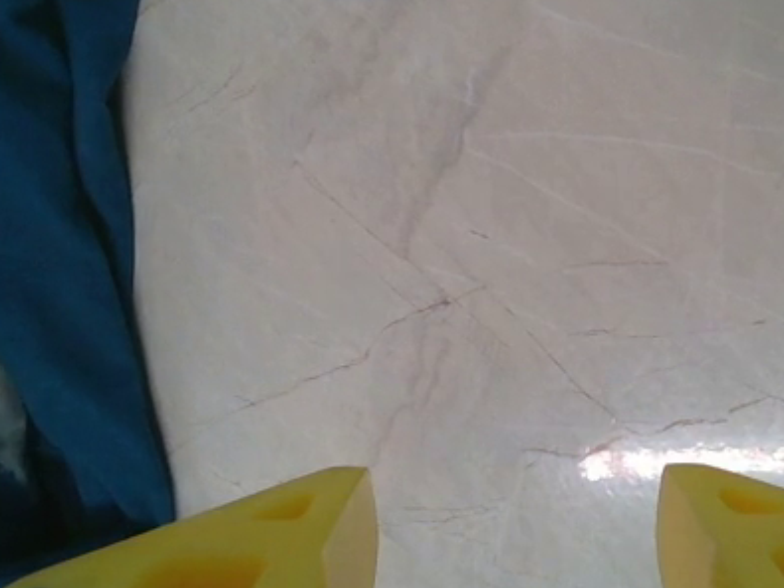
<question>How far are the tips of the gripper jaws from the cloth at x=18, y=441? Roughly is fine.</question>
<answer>30 centimetres.</answer>
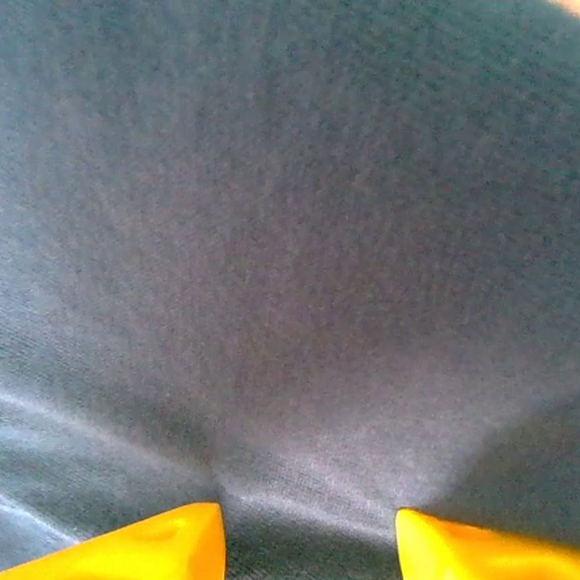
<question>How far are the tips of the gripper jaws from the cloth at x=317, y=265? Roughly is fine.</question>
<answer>5 centimetres.</answer>
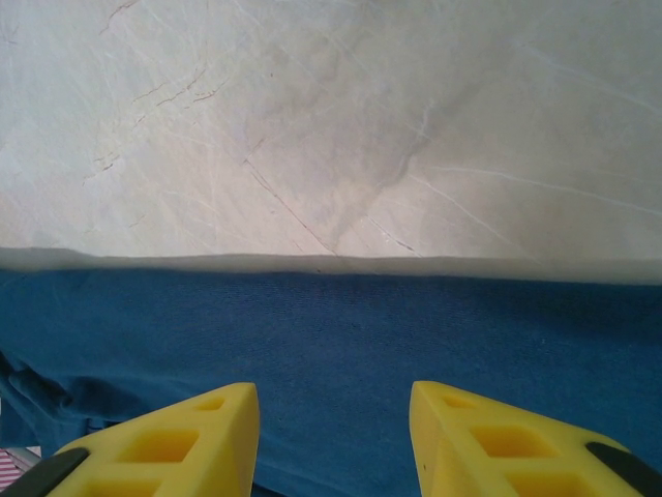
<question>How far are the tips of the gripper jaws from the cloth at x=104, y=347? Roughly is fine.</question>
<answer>18 centimetres.</answer>
